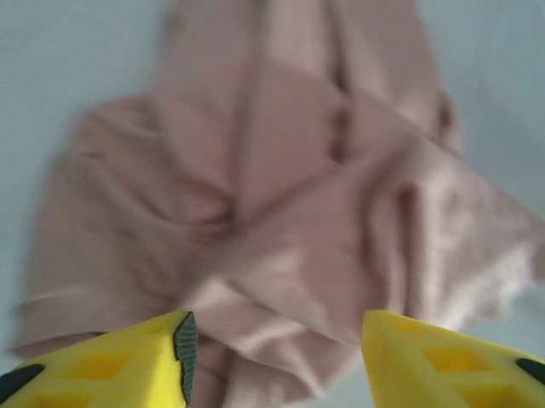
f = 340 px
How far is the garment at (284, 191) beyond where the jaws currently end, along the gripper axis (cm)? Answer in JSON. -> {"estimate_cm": 11.1}
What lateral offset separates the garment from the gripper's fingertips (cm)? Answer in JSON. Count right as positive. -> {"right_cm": 0.5}
